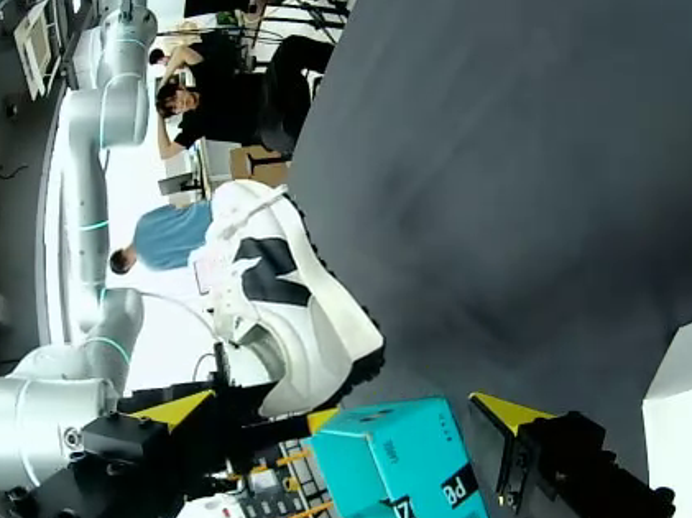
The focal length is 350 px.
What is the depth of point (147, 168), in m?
3.511
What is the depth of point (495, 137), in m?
0.355
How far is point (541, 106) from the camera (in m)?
0.290
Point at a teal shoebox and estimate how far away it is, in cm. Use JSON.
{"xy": [400, 474], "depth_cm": 45.4}
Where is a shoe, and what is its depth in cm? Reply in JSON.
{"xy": [278, 305], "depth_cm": 30.7}
